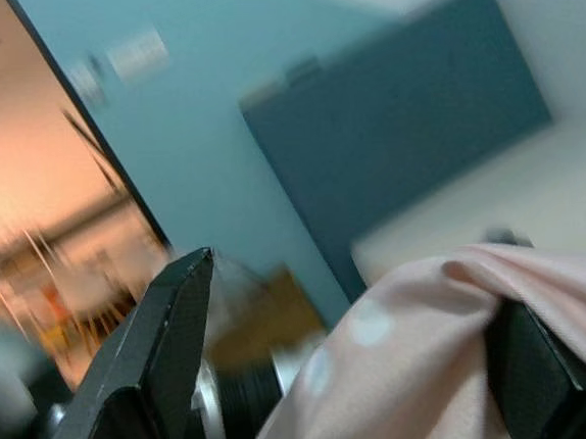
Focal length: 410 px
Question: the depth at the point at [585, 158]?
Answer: 79.6 cm.

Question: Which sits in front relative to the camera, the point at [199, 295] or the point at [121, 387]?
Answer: The point at [121, 387].

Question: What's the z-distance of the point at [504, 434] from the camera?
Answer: 8.1 cm.

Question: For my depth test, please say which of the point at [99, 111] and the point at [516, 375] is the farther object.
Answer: The point at [99, 111].

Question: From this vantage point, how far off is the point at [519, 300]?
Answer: 7.5 cm.

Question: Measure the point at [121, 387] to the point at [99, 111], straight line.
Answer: 113.3 cm.

